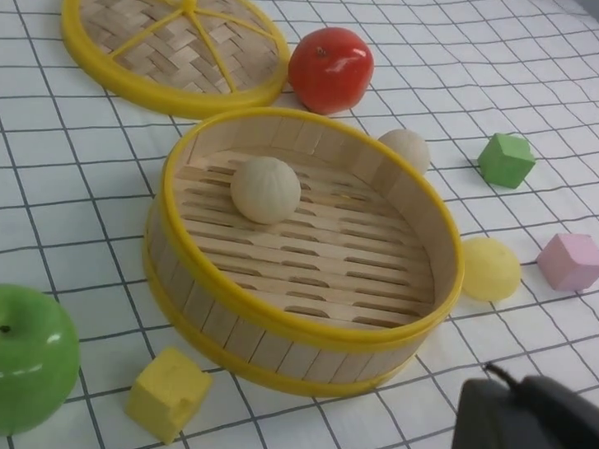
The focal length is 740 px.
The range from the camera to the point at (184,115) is 644 mm.
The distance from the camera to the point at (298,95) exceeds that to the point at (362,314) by 190 mm.
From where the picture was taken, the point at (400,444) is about 492 mm away.
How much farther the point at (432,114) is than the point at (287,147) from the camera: 202 mm.
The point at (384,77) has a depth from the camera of 816 mm.
